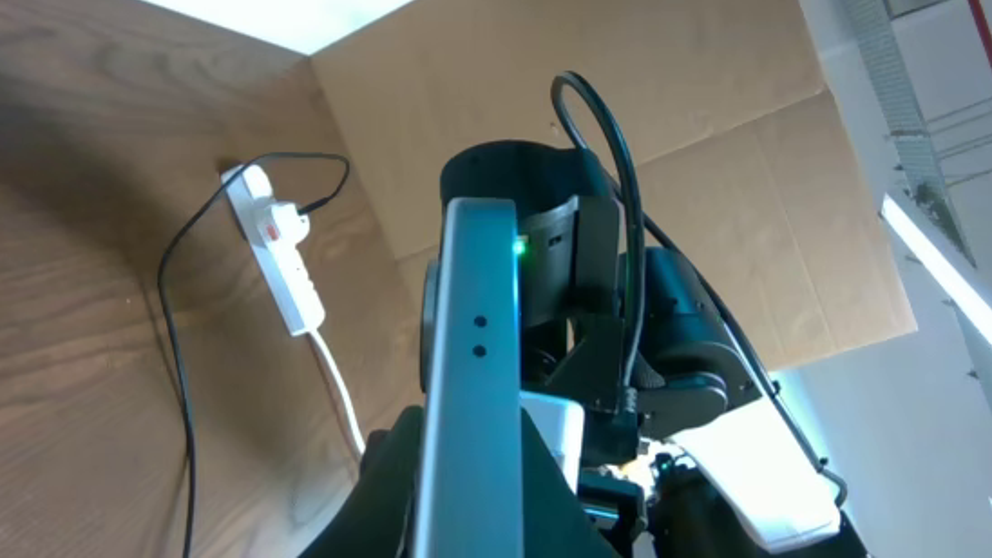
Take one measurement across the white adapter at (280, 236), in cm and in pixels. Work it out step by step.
Real size ≈ 20.5 cm
Opposite edges: (248, 167), (321, 323)
Size in pixels = √((321 - 248)² + (323 - 167)²) = 172 px
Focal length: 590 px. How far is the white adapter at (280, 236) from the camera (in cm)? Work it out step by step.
Depth = focal length × real size / size in pixels = 590 × 20.5 / 172 = 70.3 cm
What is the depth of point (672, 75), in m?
0.94
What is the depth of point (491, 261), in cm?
9.9
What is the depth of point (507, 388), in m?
0.08
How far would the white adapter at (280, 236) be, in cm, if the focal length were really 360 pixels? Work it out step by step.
Depth = focal length × real size / size in pixels = 360 × 20.5 / 172 = 42.9 cm
